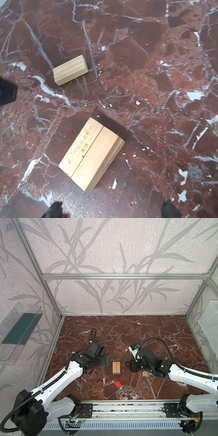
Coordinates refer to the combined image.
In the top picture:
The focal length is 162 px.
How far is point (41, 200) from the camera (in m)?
0.239
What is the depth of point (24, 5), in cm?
42.4
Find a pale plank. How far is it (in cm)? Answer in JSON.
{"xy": [69, 69], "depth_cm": 28.6}
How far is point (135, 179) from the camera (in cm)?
21.2
